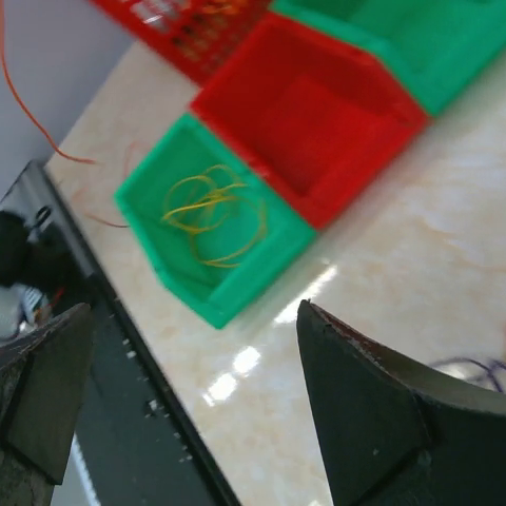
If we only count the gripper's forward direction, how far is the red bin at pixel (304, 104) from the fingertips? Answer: 31.2 cm
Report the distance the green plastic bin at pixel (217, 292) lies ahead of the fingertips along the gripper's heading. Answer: 12.5 cm
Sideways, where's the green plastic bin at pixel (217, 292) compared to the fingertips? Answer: Right: 1.4 cm
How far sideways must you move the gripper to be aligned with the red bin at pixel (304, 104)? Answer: Right: 10.5 cm
